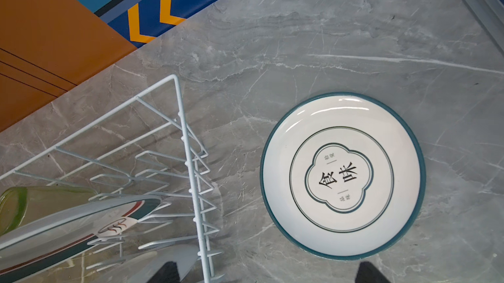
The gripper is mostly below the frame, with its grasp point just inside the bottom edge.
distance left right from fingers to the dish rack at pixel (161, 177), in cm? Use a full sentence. The TCP must translate sideways to align with the dish rack at pixel (161, 177), by 17.6 centimetres to the left.
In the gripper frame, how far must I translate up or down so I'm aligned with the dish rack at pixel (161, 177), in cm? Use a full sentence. The up/down move of the end effector in its own frame that lines it up with the dish rack at pixel (161, 177) is 11.7 centimetres down.
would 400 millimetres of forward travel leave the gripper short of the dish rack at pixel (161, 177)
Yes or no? No
